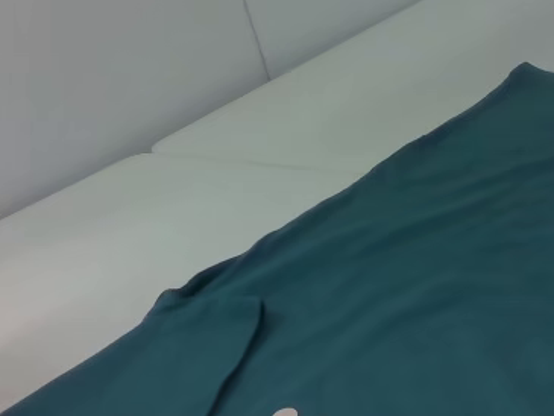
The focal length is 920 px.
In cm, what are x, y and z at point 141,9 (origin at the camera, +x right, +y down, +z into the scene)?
(-15.2, -22.3, 102.6)

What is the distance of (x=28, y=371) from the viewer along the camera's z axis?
2.026 feet

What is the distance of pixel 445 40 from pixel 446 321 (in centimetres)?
61.1

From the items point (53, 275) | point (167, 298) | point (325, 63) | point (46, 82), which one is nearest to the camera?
point (167, 298)

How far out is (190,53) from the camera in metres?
1.073

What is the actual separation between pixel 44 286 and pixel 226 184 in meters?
0.185

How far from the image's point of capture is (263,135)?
938 mm

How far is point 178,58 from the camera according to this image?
3.490ft

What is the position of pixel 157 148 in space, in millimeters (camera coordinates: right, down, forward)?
(-133, -67, 1021)

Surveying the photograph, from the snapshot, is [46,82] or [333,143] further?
[46,82]

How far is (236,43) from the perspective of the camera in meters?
1.109

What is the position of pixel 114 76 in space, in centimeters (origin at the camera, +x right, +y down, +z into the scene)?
(-18.0, -14.6, 101.9)

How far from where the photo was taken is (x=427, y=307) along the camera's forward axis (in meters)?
0.525

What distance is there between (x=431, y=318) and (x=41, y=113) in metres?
0.593

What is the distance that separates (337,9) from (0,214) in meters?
0.510

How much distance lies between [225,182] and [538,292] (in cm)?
39.1

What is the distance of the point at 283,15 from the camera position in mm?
1146

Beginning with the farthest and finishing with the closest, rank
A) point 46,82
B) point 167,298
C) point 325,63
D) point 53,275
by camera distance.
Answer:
point 325,63 > point 46,82 > point 53,275 > point 167,298

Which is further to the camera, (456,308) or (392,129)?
(392,129)

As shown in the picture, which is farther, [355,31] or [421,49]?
[355,31]

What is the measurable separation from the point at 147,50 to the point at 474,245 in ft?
1.881

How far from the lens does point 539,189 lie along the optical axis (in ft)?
2.024

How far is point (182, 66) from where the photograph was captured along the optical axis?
3.510 ft
